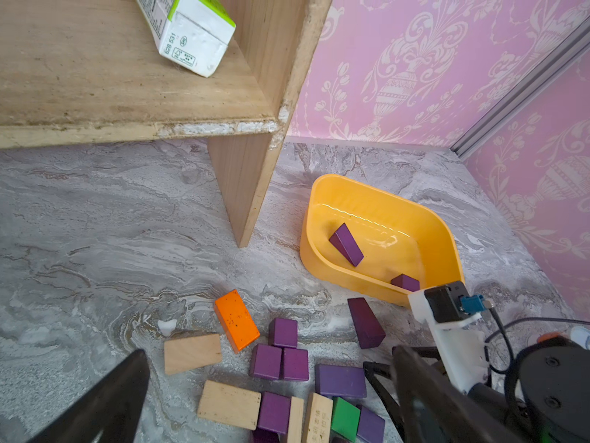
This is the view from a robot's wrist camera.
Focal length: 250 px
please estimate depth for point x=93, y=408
About 0.063 m.
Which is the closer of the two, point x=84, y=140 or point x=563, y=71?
Going with point x=84, y=140.
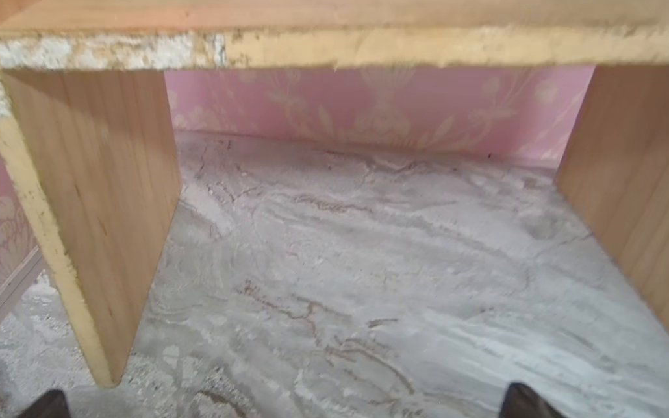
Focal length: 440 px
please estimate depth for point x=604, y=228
About 0.398 m.
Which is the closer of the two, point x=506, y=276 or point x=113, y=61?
Going with point x=113, y=61.
